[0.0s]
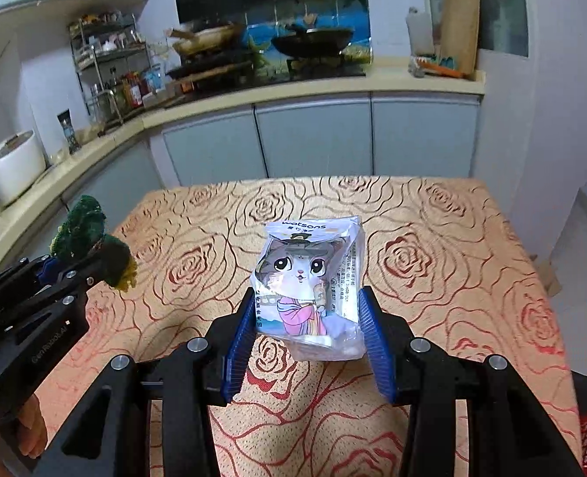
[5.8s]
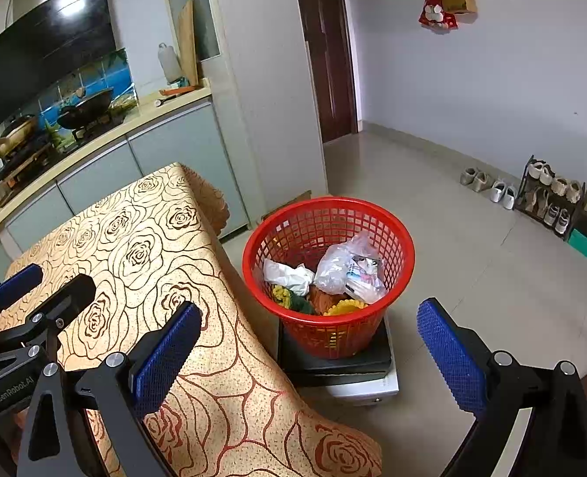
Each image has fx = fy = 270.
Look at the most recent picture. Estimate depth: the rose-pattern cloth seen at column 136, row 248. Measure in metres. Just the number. 0.380
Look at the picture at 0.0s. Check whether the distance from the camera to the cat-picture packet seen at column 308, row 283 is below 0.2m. Yes
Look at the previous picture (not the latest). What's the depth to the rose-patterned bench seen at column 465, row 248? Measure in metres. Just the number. 0.267
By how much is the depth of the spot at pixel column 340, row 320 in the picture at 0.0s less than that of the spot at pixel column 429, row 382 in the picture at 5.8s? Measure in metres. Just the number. 0.592
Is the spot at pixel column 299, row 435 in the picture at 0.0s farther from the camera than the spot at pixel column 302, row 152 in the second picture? No
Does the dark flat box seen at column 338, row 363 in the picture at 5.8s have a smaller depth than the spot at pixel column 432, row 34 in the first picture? Yes
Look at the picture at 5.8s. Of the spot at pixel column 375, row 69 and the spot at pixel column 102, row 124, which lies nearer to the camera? spot at pixel column 102, row 124
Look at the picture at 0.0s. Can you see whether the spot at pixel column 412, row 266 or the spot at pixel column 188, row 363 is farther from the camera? spot at pixel column 412, row 266
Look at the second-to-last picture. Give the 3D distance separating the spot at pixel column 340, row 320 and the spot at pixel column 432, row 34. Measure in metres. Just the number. 1.318
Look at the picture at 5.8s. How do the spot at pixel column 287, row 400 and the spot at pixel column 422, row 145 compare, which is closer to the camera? spot at pixel column 287, row 400
